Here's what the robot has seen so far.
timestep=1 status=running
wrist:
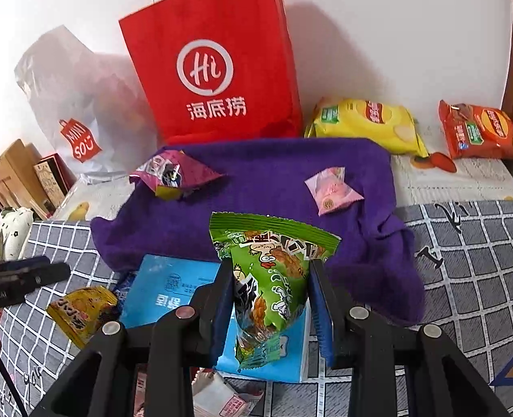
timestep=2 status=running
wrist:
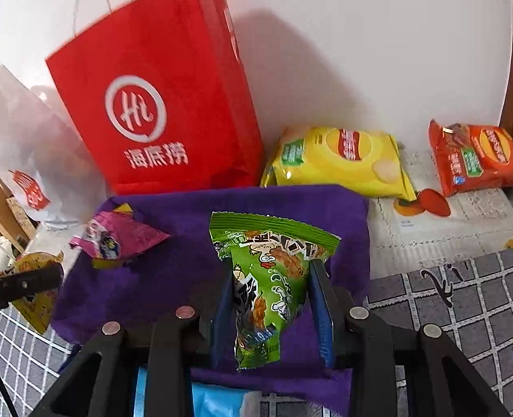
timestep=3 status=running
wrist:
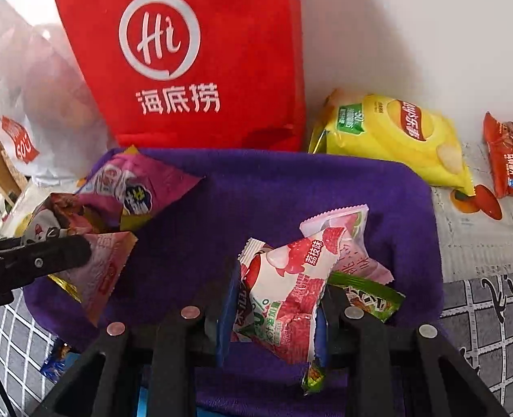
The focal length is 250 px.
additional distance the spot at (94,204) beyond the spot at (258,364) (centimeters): 3.1
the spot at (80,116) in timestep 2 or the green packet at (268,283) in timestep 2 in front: green packet at (268,283) in timestep 2
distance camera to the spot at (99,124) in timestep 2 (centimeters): 25.6
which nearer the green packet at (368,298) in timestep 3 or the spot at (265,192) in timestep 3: green packet at (368,298) in timestep 3
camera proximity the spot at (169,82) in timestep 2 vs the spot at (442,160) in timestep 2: spot at (169,82) in timestep 2
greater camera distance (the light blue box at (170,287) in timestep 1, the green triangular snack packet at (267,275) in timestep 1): light blue box
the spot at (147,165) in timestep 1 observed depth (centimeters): 30.3
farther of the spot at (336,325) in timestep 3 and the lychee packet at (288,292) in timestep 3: lychee packet at (288,292) in timestep 3
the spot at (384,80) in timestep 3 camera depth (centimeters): 25.2
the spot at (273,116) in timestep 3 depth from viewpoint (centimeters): 20.0
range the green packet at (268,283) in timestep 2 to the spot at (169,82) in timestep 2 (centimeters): 21.0
